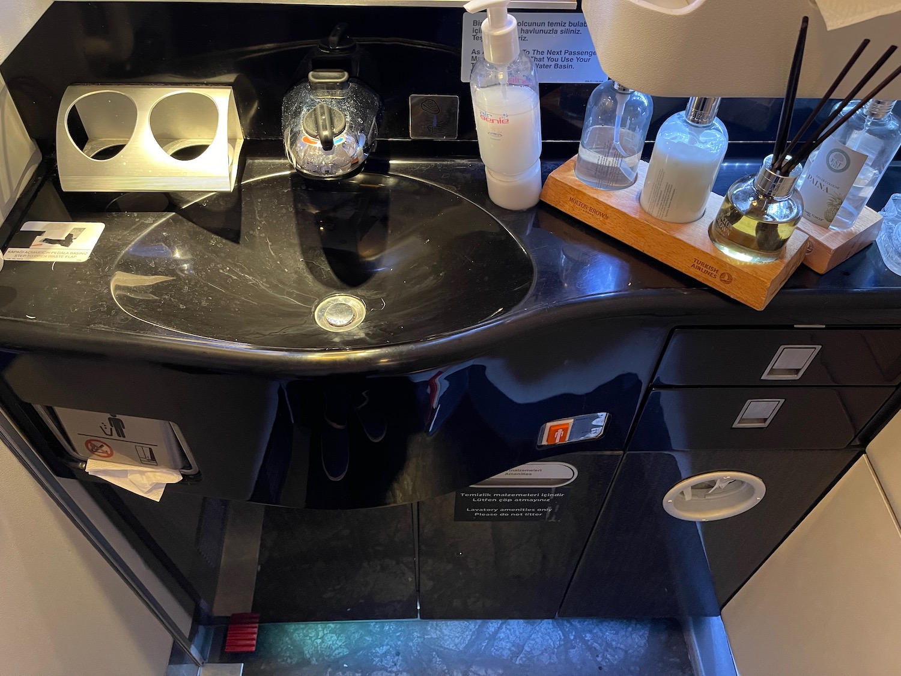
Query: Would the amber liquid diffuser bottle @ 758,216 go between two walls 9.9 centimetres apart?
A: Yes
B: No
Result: A
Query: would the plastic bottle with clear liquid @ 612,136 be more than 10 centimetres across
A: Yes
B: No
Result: B
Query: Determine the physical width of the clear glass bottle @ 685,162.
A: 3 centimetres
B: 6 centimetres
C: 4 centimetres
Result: B
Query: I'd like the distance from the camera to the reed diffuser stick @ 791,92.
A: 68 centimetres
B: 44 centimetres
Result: A
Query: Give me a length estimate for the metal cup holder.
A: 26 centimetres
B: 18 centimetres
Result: B
